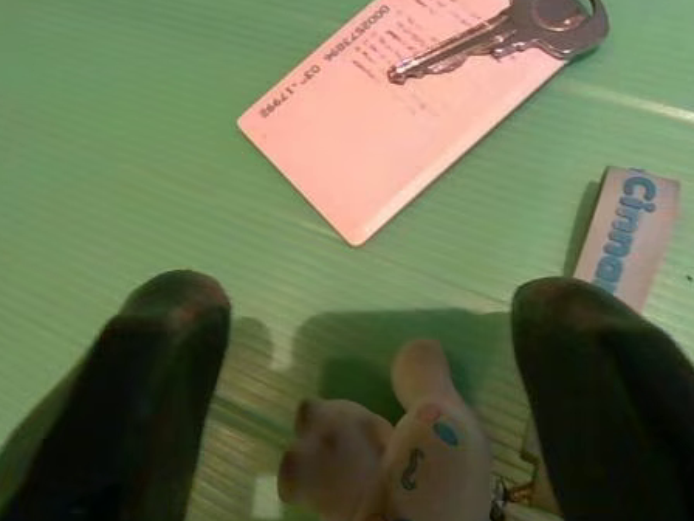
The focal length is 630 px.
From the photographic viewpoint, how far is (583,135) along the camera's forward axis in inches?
5.71

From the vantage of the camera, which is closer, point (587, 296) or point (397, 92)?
point (587, 296)

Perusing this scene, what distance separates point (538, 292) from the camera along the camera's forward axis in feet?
0.335

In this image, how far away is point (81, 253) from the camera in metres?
0.162

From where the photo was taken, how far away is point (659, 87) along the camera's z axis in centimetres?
14.6

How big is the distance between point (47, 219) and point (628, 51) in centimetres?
15.4

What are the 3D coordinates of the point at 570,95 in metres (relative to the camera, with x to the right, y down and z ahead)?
(0.053, -0.039, 0.149)

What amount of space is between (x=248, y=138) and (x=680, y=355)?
0.116 meters

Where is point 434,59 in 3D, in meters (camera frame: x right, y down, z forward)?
(0.021, -0.048, 0.151)

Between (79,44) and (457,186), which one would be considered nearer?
(457,186)

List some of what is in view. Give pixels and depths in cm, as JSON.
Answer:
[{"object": "white tag", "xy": [626, 227], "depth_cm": 13.1}, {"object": "pale pink card", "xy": [403, 92], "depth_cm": 15.3}]

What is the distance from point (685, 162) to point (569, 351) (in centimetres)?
7.6

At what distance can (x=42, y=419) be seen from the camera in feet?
0.218

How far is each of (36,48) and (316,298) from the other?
122 millimetres

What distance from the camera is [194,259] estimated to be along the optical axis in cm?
15.4

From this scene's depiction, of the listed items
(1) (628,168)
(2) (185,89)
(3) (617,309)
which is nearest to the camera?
(3) (617,309)

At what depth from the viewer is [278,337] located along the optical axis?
0.145m

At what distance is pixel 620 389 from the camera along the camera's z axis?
73 mm
